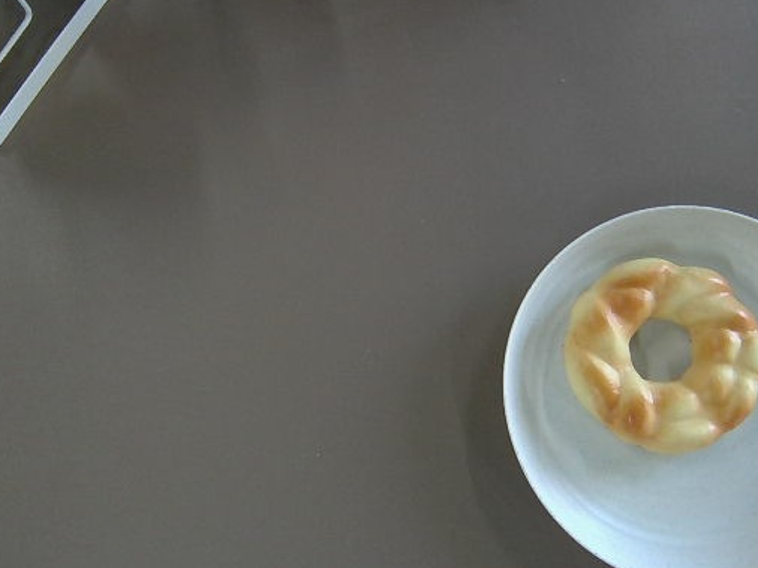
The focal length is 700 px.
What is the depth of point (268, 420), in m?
0.391
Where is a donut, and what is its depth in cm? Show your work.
Position in the image: (670, 417)
Opposite edges: (603, 276), (723, 433)
Apparent size = √((723 - 603)² + (433 - 276)²) = 198 px
Actual size ≈ 10.0 cm
Depth = focal length × actual size / apparent size = 700 × 10.0 / 198 = 35.4 cm
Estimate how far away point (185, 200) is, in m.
0.417
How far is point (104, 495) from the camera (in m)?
0.386
